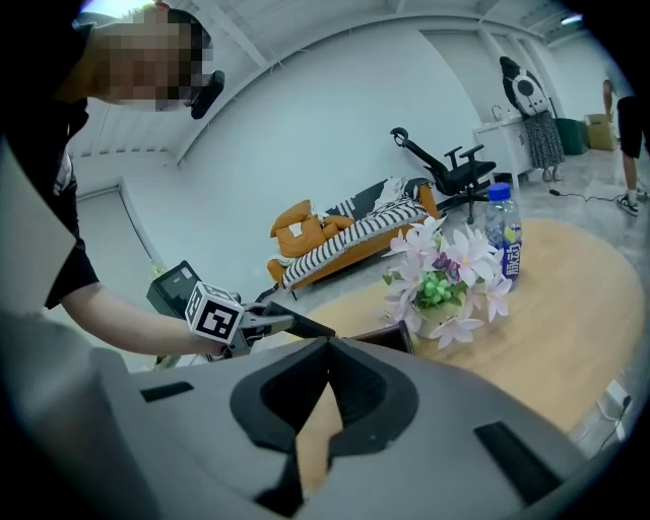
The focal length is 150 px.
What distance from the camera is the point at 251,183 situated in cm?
178.5

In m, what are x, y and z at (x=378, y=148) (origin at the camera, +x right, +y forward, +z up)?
(0.579, 1.463, 1.280)

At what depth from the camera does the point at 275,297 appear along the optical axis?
7.135 ft

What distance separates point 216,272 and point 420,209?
3117 millimetres

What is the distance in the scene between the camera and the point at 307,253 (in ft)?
5.290

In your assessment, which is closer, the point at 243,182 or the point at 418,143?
the point at 418,143

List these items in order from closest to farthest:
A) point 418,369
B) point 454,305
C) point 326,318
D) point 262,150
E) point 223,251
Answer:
point 418,369 → point 454,305 → point 326,318 → point 262,150 → point 223,251

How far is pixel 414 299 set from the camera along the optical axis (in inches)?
7.74

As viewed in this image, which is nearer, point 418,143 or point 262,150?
point 418,143

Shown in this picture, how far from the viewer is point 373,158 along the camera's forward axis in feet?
5.000

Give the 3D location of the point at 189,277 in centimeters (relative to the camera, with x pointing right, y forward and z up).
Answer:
(-120.6, 107.2, -14.3)

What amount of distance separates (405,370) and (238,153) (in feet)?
8.119

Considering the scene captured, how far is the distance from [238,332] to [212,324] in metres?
0.045

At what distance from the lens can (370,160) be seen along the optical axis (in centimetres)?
153.9

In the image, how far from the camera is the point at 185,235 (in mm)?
2196

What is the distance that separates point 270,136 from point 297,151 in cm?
41.1

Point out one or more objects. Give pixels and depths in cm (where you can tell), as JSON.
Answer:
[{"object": "water bottle", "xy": [505, 236]}, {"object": "oval wooden table", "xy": [579, 335]}, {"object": "dark wooden holder", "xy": [391, 333], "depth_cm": 19.6}]

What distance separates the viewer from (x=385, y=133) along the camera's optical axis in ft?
4.501
